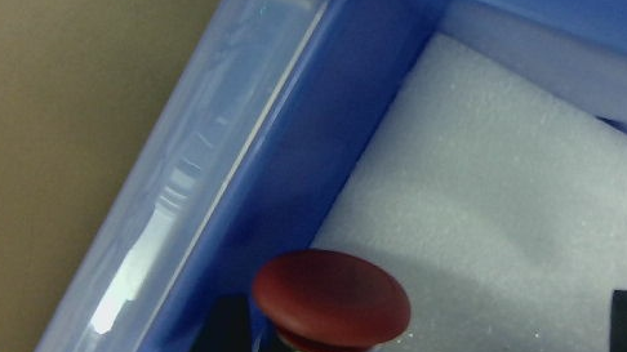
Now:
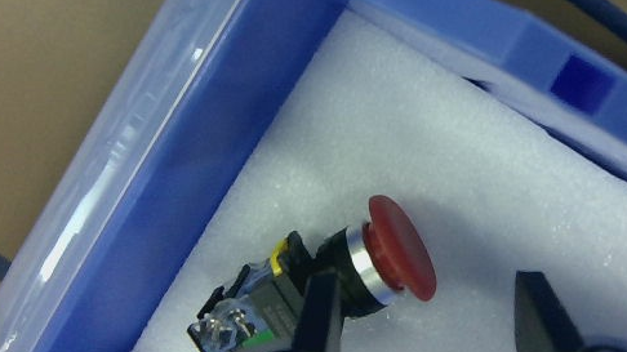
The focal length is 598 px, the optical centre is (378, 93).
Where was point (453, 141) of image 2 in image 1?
[586, 200]
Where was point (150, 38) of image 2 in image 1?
[187, 83]
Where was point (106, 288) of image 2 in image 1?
out of view
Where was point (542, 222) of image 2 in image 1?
out of view
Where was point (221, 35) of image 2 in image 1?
[290, 78]
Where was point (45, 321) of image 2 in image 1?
out of view
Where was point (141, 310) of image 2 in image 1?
out of view
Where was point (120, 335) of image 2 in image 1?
out of view
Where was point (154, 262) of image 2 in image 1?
out of view
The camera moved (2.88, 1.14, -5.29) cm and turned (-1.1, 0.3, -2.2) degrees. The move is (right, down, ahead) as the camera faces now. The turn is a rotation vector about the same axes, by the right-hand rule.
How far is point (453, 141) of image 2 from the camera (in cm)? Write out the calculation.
Same point in image 1: (586, 200)
Lens distortion: small
Corrected for the turn = (586, 200) rotated by (1.1, -0.3, 2.2) degrees = (578, 196)
Parallax in x = 578 - 453 = 125 px
Pixels from centre = 578 - 378 = 200 px
Depth = (focal length · move right - pixels from centre · move ahead) / parallax = (598 · 2.88 - 200 · (-5.29)) / 125 = (1722.24 - (-1058)) / 125 = 2780.24 / 125 = 22.2 cm
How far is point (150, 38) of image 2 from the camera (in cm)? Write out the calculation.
Same point in image 1: (187, 83)
Lens distortion: small
Corrected for the turn = (187, 83) rotated by (1.1, -0.3, 2.2) degrees = (184, 64)
Parallax in x = 184 - 150 = 34 px
Pixels from centre = 184 - 378 = -194 px
Depth = (focal length · move right - pixels from centre · move ahead) / parallax = (598 · 2.88 - (-194) · (-5.29)) / 34 = (1722.24 - 1026.26) / 34 = 695.98 / 34 = 20.5 cm
